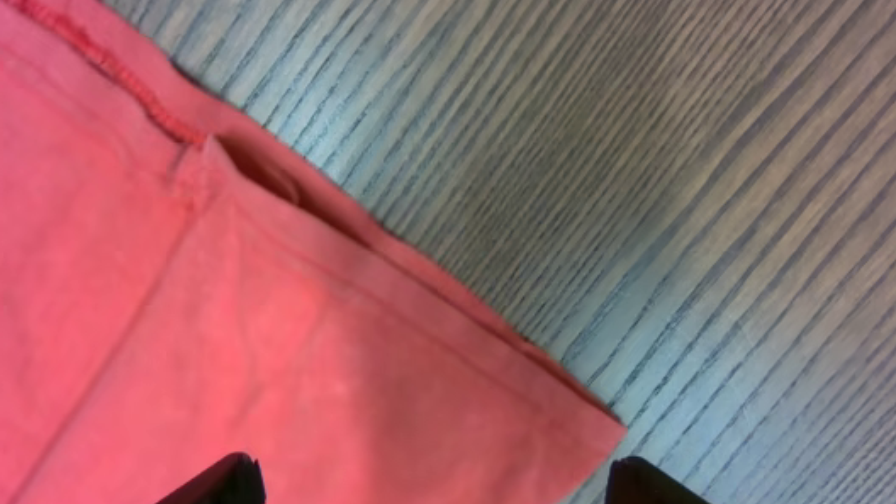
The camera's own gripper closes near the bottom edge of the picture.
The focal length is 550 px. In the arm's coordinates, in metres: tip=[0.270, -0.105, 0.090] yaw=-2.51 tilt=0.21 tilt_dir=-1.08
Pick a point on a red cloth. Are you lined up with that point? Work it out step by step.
Red cloth: pixel (168, 313)
Where the gripper would land: (426, 320)
Gap right in the picture ≈ -0.089 m
Gap up in the picture ≈ 0.002 m
Picture right, in the arm's axes = (cos(yaw), sin(yaw)) = (cos(-2.51), sin(-2.51)) = (-0.807, -0.590)
Picture up, in the arm's axes = (-sin(yaw), cos(yaw)) = (0.590, -0.807)
Move = gap right · picture right + gap up · picture up = -0.089 · (-0.807, -0.590) + 0.002 · (0.590, -0.807) = (0.073, 0.051) m
New position = tip + move = (0.270, -0.105) + (0.073, 0.051) = (0.343, -0.054) m
Distance to move = √(0.073² + 0.051²) = 0.089 m
Lined up (within 0.02 m)? 0.089 ≥ 0.02, so no
